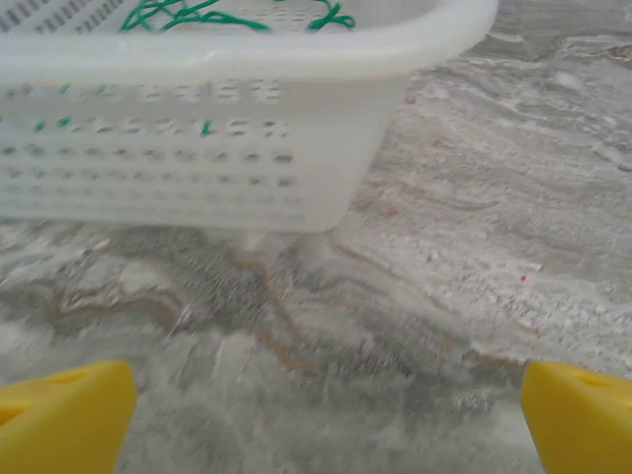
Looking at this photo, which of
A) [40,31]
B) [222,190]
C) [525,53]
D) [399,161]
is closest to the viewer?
[222,190]

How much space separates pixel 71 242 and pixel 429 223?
0.171 m

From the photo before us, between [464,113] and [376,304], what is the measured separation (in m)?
0.148

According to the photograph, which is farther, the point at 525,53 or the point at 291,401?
the point at 525,53

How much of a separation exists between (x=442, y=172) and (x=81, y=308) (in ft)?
0.601

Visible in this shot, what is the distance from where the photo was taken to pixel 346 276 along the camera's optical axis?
0.167 metres

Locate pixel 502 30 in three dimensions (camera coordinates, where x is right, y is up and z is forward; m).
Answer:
(0.146, 0.167, 0.309)

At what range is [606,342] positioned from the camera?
0.476 ft

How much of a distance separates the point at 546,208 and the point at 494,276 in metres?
0.053

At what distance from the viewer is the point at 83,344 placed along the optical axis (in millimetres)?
151

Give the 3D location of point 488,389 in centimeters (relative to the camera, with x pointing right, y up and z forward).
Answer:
(5.9, -5.4, 13.6)

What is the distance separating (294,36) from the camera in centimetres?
7.9

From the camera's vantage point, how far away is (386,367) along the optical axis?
142 millimetres

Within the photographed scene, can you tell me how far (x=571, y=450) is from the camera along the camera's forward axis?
0.251ft

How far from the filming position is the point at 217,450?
0.414ft

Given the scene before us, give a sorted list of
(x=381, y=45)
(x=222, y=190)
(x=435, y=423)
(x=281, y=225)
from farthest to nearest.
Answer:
1. (x=281, y=225)
2. (x=222, y=190)
3. (x=435, y=423)
4. (x=381, y=45)

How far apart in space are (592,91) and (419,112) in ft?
0.387

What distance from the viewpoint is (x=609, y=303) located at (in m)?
0.155

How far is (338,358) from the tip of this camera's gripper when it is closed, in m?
0.053

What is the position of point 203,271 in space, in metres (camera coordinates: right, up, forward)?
(-0.052, -0.015, 0.171)

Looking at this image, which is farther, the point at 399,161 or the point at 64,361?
the point at 399,161

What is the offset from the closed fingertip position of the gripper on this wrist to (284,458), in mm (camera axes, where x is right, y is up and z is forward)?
(-13, -36, 31)

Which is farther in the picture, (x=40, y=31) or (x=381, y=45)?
(x=40, y=31)

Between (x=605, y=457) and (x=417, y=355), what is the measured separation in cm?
7.8

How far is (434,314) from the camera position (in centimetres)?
15.5

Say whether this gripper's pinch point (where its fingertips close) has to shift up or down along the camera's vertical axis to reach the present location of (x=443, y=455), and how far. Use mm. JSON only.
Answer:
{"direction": "down", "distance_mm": 35}

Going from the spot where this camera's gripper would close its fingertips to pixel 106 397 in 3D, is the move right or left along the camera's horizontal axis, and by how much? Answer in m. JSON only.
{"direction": "left", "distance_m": 0.048}
